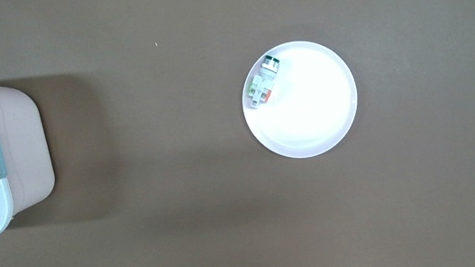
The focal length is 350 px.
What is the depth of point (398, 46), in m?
0.560
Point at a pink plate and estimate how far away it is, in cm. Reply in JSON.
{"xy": [313, 115], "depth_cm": 58.1}
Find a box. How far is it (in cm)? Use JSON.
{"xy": [20, 155], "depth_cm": 51.4}
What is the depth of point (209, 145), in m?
0.600
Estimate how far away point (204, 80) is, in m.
0.579
